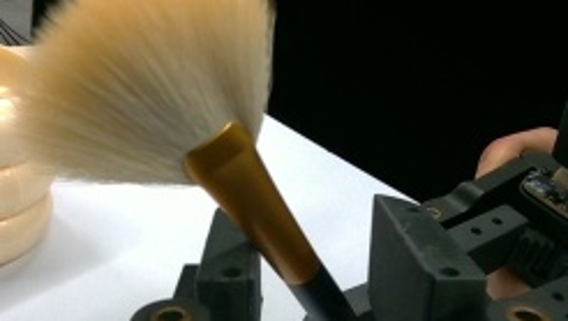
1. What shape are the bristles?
The bristles spread out in a fan shape.
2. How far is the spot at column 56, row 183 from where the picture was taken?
Depth: 35.0 centimetres.
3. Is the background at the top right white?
No, the background at the top right is black.
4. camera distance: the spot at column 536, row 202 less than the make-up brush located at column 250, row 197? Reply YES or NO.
NO.
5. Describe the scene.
A brush with pale, cream-coloured bristles, a gold-brown metallic collar and a dark handle sits between dark gripper jaws. A shiny cream-coloured ridged object is at the left edge, and part of a hand shows at the right. Behind them are a white surface and a black background.
